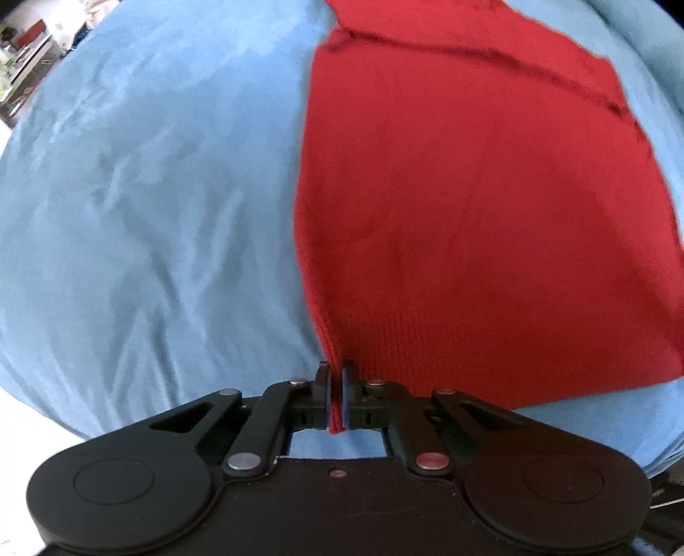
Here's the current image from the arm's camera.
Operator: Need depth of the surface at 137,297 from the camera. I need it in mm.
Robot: 186mm
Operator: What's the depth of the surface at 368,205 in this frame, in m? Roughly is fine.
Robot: 0.19m
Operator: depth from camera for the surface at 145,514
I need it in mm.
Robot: 39mm
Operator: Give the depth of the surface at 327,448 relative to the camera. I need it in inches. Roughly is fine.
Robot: 7in
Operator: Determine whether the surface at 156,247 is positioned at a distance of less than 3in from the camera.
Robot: no
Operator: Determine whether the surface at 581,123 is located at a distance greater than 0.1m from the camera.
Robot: yes
